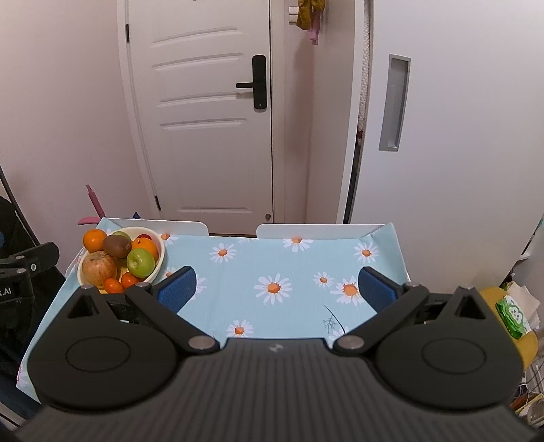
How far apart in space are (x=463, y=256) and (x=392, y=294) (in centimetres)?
83.0

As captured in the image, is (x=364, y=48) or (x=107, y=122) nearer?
(x=364, y=48)

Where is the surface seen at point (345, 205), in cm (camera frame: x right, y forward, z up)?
(16.0, 55.6, 0.8)

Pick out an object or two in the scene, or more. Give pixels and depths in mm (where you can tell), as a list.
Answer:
- daisy tablecloth [272, 265]: 463 mm
- green packet [513, 316]

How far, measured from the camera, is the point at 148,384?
39 mm

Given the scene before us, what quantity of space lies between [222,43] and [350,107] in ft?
3.000

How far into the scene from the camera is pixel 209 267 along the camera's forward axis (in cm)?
45.5

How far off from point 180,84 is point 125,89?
342 millimetres

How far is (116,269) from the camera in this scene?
0.397m

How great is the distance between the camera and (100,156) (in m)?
1.001

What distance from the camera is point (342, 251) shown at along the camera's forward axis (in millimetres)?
484

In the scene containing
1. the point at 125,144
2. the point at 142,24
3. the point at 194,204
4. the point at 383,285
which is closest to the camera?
the point at 383,285

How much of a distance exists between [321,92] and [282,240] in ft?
1.753

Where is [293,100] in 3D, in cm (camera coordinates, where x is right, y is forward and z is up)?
(9.2, 115.8, 52.7)

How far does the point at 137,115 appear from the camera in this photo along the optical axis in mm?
1205

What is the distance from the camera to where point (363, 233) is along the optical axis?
0.504 meters

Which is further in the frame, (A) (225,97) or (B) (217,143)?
(B) (217,143)

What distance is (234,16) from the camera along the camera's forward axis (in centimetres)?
92.5
